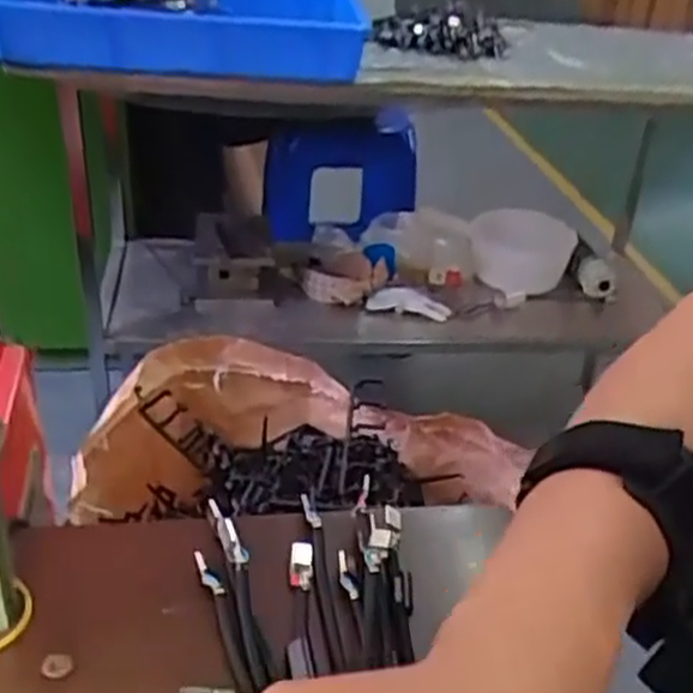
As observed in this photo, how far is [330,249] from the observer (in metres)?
1.973

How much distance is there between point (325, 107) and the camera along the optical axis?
135.2cm

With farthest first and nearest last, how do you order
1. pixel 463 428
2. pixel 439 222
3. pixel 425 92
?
pixel 439 222, pixel 425 92, pixel 463 428

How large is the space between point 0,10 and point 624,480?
1107mm

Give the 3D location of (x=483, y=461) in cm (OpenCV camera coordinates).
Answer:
(11.6, 9.7, 73.2)

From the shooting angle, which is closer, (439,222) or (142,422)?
(142,422)

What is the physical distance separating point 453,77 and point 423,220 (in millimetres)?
510

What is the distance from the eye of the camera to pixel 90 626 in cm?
30.5

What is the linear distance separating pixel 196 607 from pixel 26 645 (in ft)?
0.188

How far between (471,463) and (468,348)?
2.837ft

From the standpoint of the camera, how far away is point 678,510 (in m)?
0.293

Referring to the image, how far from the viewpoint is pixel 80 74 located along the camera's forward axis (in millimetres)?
1223

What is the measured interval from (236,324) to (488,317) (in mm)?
477

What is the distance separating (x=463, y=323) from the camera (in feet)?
5.292

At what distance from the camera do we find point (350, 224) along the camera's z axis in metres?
2.409

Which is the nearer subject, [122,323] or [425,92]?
[425,92]

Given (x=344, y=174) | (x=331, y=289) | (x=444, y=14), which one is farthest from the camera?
(x=344, y=174)

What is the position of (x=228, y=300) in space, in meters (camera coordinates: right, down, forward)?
(-0.219, -0.085, 1.635)

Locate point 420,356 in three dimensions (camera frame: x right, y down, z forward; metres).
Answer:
(0.131, 0.019, 1.552)

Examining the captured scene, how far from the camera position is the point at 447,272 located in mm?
1796

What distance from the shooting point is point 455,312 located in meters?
1.640

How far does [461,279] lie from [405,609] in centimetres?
152.4

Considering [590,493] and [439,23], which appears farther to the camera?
[439,23]
